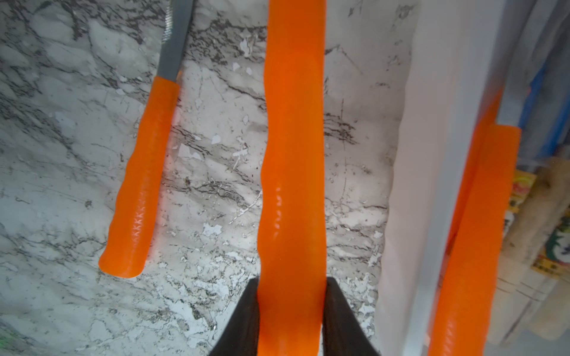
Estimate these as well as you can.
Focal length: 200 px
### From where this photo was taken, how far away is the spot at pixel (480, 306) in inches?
Somewhere near 4.7 inches.

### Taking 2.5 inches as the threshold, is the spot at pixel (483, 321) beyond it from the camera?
Yes

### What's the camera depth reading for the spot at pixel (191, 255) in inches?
Around 6.7 inches.

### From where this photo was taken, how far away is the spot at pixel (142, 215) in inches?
Roughly 5.7 inches.

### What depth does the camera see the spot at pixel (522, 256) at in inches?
5.0 inches.

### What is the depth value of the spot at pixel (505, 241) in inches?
The depth is 5.1 inches.

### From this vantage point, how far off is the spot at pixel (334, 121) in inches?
Approximately 5.3 inches.

